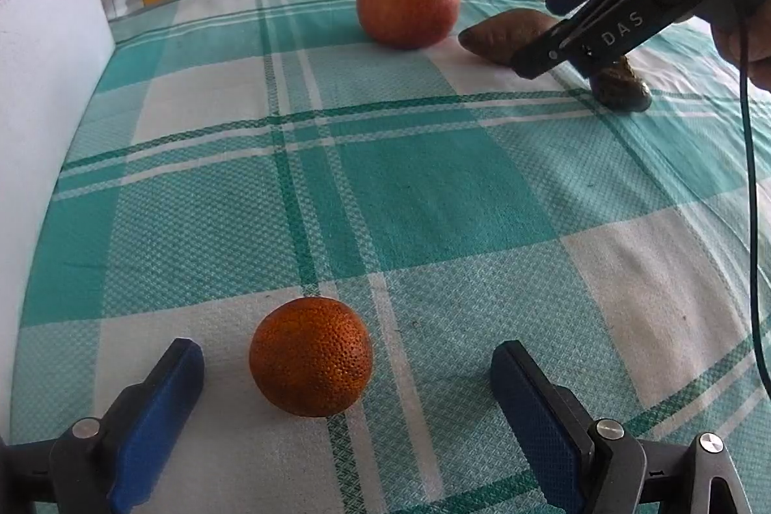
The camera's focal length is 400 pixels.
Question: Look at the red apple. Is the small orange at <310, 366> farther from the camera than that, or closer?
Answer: closer

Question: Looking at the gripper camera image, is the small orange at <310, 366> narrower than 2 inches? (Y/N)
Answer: Y

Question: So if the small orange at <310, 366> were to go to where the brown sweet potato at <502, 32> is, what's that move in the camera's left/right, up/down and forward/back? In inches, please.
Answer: right: 4 inches / up: 6 inches / forward: 4 inches

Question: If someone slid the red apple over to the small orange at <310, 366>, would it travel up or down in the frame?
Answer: down

